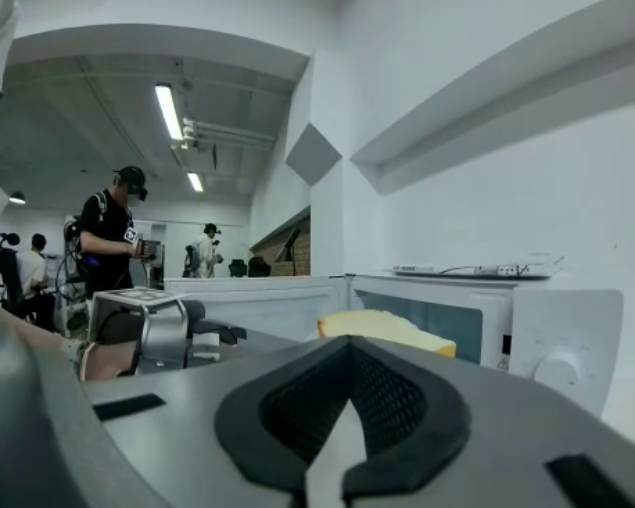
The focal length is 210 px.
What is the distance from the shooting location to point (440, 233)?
1.976ft

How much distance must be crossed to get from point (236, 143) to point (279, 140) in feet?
3.35

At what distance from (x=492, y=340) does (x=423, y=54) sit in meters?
0.75

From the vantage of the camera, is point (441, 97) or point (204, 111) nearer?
point (441, 97)

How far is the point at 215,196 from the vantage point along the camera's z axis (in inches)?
217.63

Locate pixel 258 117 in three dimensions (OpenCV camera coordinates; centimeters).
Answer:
(-97.5, -206.1, 286.5)

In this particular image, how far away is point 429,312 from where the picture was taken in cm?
54.7

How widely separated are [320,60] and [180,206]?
227.25 inches

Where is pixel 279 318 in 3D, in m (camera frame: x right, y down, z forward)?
(-0.078, 0.128, 0.418)

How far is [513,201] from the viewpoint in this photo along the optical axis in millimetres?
374

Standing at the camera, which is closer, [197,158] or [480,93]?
[480,93]

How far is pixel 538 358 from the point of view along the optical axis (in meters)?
0.11

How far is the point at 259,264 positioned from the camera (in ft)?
9.97

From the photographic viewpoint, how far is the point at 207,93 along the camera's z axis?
2.40 m

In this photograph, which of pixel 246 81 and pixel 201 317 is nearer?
pixel 201 317

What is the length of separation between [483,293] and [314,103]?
0.96 metres

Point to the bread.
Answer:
(386, 329)

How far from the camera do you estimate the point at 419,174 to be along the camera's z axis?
67.4 cm
